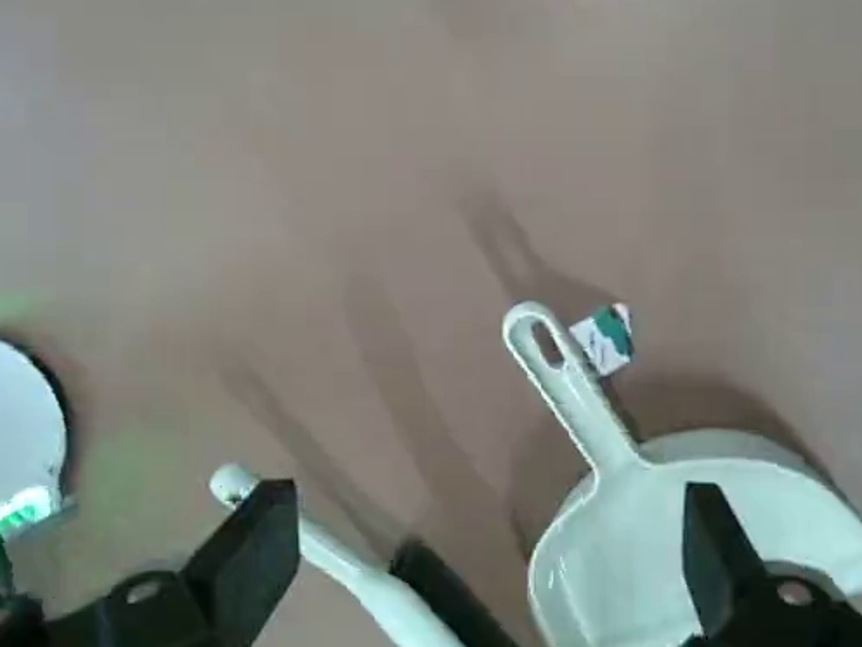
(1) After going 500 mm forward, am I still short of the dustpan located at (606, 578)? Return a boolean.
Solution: false
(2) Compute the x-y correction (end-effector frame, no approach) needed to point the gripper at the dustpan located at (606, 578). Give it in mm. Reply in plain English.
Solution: In the plane at right angles to the fingers, the tool must move to align with the dustpan located at (606, 578) by 58 mm to the right and 209 mm down.
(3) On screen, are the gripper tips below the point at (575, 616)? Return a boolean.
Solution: False.
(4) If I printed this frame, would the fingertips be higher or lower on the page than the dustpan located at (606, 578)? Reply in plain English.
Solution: In the frame, the fingertips appear higher than the dustpan located at (606, 578).
